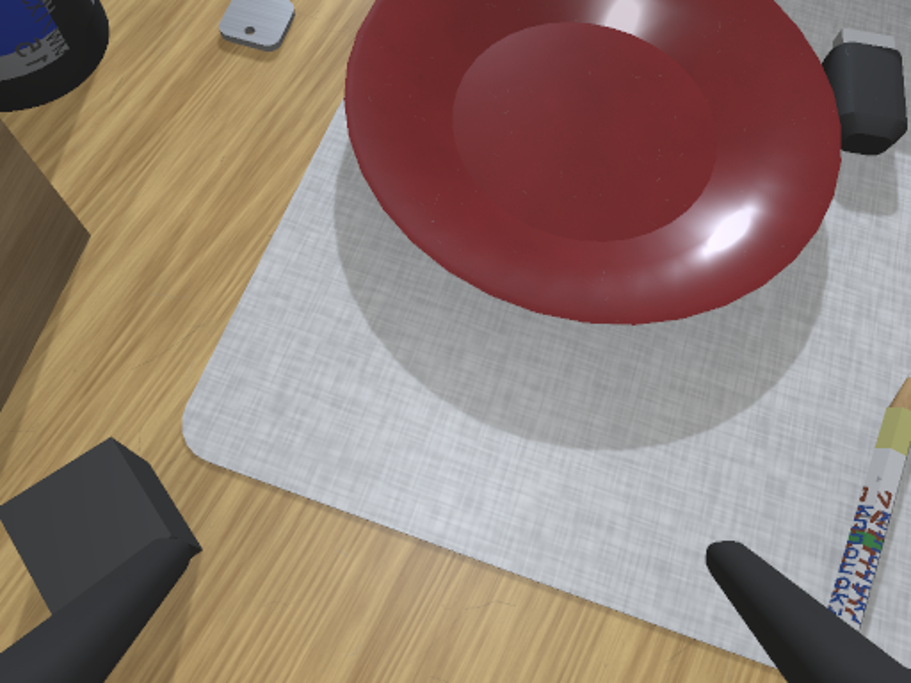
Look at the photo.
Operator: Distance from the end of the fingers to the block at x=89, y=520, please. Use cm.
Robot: The distance from the fingertips to the block at x=89, y=520 is 10.2 centimeters.
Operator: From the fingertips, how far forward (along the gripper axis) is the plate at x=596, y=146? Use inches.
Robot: To be level with the plate at x=596, y=146, the gripper must still advance 5.8 inches.
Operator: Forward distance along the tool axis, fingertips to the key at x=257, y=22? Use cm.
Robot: The along-axis distance from the fingertips to the key at x=257, y=22 works out to 16.9 centimeters.
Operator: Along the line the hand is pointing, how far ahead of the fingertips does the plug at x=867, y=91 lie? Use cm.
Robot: In the gripper's forward direction, the gap from the tips to the plug at x=867, y=91 measures 15.0 centimeters.
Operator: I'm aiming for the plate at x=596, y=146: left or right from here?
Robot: The side of the gripper that the plate at x=596, y=146 is on is the right.
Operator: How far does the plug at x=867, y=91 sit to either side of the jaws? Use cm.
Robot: With respect to the gripper tips, the lateral displacement of the plug at x=867, y=91 is 14.9 centimeters to the right.
